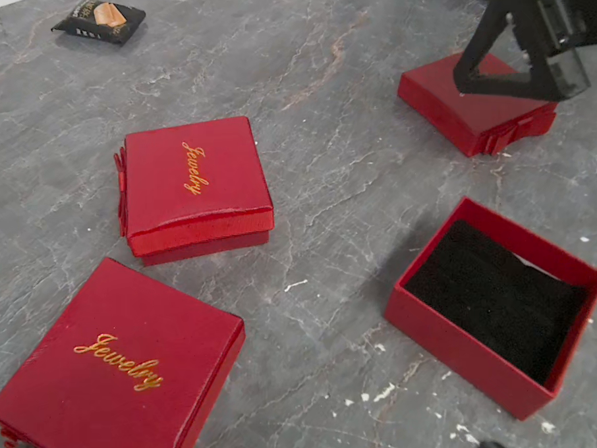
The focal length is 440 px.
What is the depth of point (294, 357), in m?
0.242
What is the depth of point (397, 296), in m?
0.233
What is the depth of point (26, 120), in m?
0.368
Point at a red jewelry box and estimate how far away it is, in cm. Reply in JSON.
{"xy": [111, 417], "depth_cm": 18.9}
